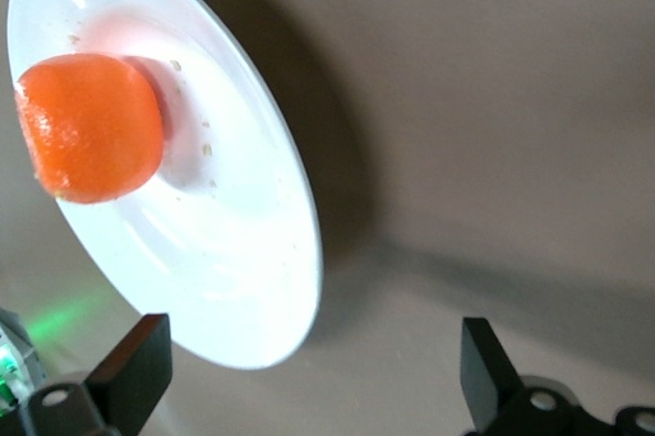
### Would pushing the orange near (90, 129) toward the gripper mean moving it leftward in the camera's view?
No.

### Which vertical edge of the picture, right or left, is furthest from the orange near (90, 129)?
Right.

